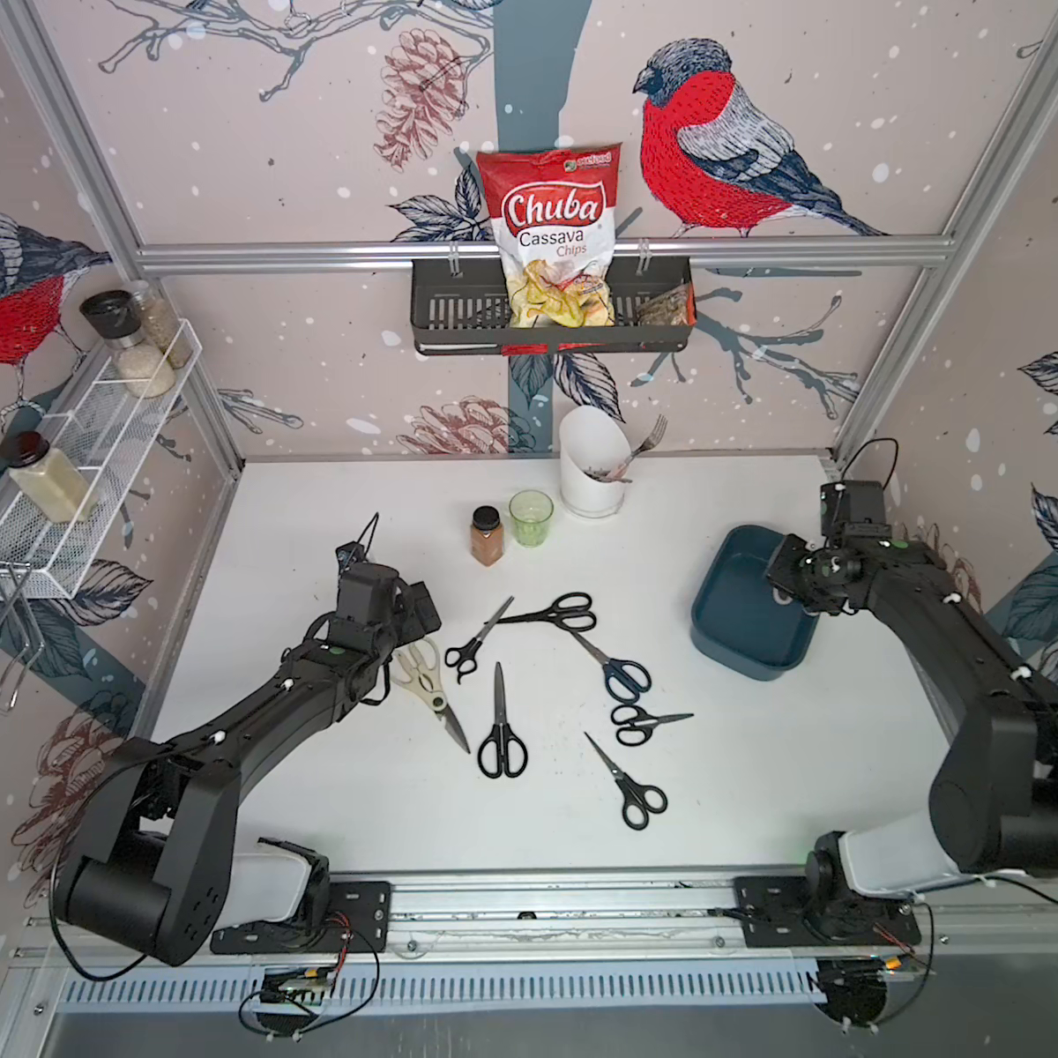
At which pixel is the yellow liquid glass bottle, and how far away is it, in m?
(49, 479), 0.673 m
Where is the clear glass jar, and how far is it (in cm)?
(160, 319), 86.3 cm
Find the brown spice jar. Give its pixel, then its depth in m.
(488, 528), 1.006 m
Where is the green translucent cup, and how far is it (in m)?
(531, 511), 1.090 m
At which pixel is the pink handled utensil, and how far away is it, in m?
(658, 433), 1.051 m
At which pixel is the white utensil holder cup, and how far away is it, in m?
(594, 448), 1.078 m
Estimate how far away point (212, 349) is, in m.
1.081
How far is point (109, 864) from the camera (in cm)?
42.9
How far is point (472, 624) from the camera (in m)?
0.999
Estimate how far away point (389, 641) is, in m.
0.763
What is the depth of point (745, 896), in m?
0.753
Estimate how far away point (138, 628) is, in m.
0.983
